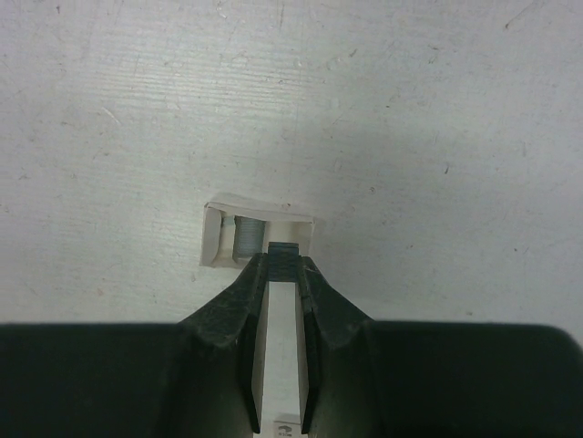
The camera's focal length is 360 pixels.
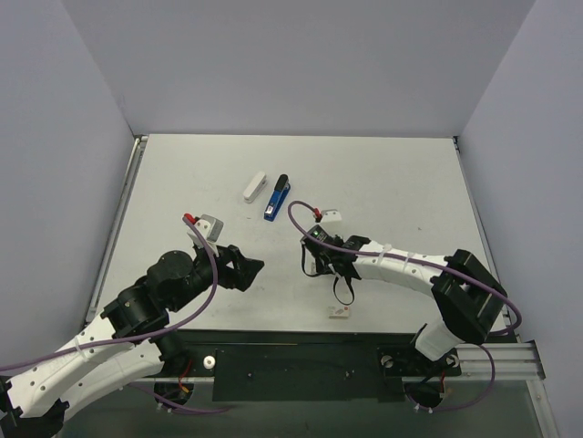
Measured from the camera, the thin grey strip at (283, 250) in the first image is 6 in away.
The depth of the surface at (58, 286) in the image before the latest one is 7 in.
